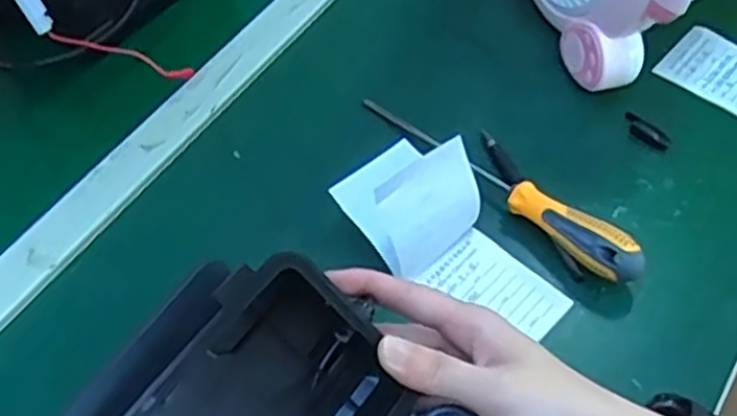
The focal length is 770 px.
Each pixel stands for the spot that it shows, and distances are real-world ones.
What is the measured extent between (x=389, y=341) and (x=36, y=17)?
0.405m

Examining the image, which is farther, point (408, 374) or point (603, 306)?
point (603, 306)

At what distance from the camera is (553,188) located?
0.536 metres

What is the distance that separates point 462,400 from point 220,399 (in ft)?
0.367

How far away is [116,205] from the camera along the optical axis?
1.784 feet

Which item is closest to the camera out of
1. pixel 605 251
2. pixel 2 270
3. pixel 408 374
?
pixel 408 374

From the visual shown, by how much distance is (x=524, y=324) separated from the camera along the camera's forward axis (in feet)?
1.583

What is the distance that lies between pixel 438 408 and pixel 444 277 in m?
0.149

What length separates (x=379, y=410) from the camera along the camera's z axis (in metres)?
0.363

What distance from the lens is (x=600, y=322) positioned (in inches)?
18.86

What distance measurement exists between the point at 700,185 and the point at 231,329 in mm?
349

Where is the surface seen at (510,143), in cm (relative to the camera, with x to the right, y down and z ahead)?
(10.1, -4.5, 54.5)

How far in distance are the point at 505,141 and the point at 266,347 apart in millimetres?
262

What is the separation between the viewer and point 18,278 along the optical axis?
20.49 inches

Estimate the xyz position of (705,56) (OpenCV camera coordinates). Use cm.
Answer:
(25.6, -11.5, 58.6)

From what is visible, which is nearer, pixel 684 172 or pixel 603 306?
pixel 603 306

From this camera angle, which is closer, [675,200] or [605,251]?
[605,251]

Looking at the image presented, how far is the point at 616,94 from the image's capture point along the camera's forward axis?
1.880 ft

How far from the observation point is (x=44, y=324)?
1.699ft

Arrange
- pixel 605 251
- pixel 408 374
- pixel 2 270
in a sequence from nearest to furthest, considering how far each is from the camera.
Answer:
pixel 408 374 → pixel 605 251 → pixel 2 270

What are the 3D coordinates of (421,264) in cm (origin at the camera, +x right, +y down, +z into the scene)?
(3.3, 3.6, 48.6)

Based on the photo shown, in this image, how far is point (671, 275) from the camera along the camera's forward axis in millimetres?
496

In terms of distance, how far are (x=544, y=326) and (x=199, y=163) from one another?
0.274 meters
